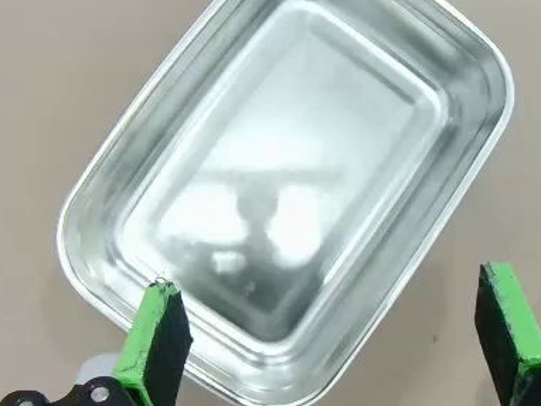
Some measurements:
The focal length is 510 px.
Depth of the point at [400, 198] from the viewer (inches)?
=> 10.2 in.
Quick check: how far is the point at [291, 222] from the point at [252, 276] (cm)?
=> 3.3 cm.
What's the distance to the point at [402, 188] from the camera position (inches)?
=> 10.2 in.
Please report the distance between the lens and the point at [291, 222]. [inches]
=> 10.1 in.
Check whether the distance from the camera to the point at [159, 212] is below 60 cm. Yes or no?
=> Yes.
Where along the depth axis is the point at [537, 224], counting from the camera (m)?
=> 0.258 m.
